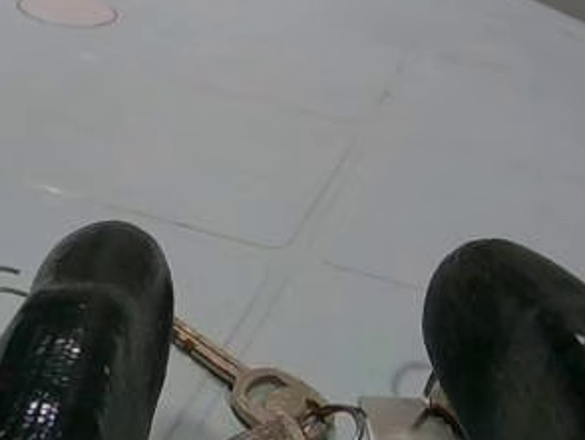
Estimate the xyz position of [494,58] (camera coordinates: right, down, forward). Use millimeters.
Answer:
(118, -95, 482)

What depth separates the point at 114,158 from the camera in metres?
0.278

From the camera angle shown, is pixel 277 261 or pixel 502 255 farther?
pixel 277 261

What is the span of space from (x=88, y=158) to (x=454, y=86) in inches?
8.51

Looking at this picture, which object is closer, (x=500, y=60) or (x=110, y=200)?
(x=110, y=200)

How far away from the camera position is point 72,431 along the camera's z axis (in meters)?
0.062

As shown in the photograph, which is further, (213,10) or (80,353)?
(213,10)

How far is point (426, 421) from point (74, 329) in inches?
5.71

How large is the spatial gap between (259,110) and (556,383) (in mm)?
277

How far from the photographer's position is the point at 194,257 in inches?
9.30

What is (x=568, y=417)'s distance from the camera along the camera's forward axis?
7.2 cm

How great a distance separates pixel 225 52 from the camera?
396 mm

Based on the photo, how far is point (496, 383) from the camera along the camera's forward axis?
0.288ft

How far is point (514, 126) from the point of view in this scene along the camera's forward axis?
0.386m

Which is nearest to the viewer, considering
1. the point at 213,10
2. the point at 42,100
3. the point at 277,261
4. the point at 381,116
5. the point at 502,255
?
the point at 502,255

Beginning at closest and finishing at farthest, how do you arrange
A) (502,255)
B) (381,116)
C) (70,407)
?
(70,407), (502,255), (381,116)

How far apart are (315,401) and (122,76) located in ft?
0.657

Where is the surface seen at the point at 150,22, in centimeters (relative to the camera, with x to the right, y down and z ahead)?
(-7.3, -10.2, 41.2)

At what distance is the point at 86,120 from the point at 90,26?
4.24 inches

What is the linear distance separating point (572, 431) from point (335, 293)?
0.165 meters

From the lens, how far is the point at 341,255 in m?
0.254

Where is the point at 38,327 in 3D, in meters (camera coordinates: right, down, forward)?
(-0.022, 0.009, 0.070)

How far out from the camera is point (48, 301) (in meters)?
0.074
